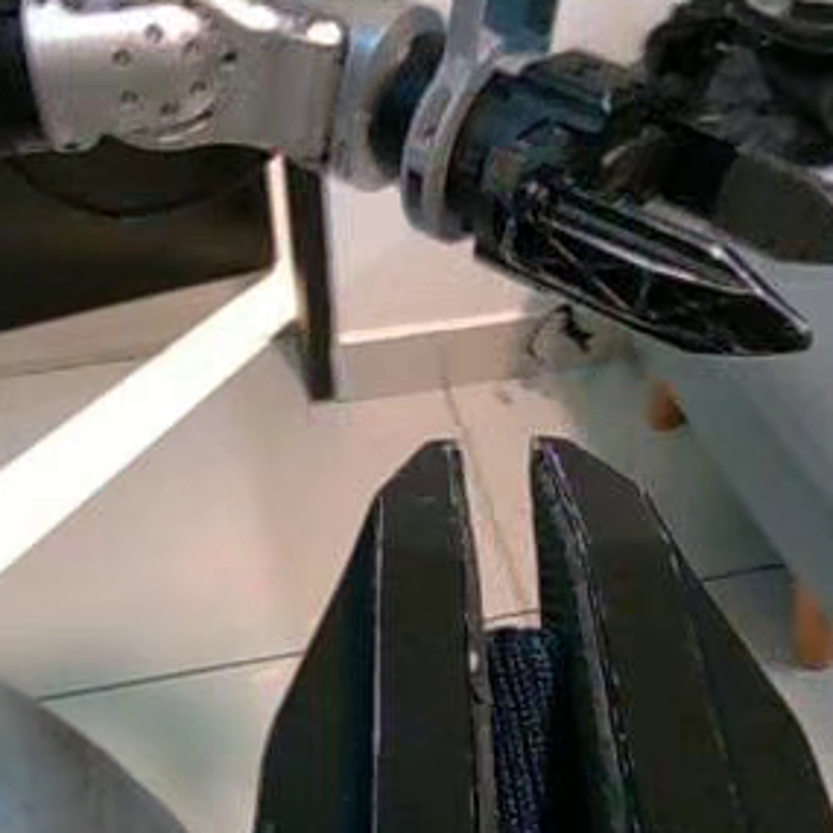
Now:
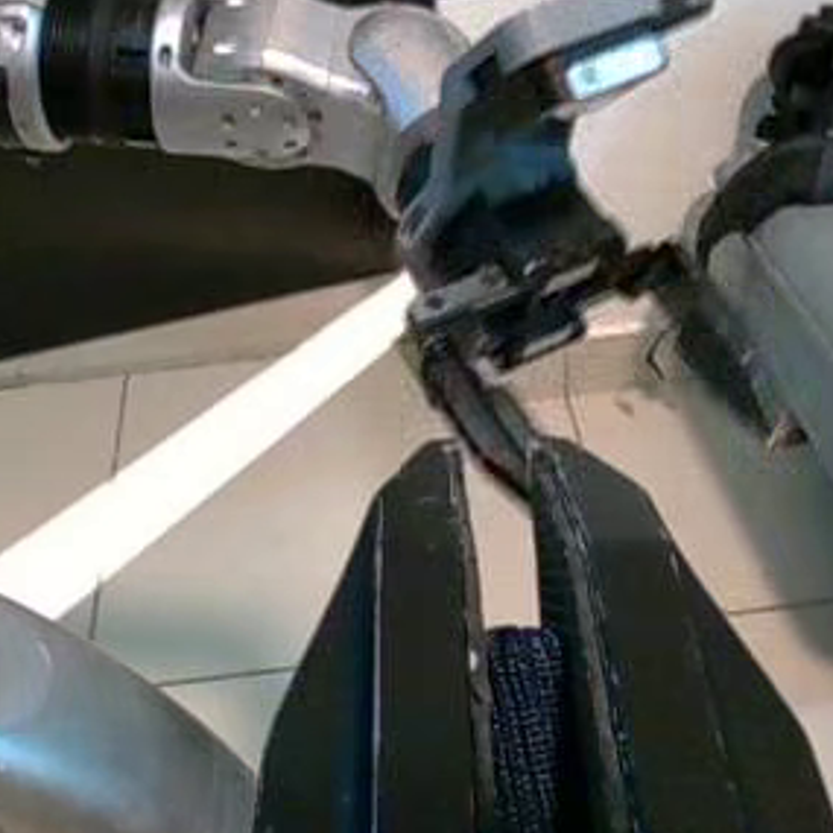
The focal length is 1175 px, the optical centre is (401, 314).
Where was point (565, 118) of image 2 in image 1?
moved
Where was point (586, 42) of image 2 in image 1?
moved
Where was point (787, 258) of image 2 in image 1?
hidden
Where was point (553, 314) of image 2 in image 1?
moved
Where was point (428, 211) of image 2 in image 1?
moved
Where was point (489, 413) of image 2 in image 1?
moved
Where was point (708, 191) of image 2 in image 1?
hidden
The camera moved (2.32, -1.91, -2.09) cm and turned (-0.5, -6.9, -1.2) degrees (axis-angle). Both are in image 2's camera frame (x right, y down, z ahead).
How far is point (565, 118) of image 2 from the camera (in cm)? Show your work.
Same point in image 1: it moved, so can't triangulate
Depth by eye ≈ 32.1 cm
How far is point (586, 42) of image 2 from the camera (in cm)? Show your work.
Same point in image 1: it moved, so can't triangulate
Depth by eye ≈ 30.6 cm
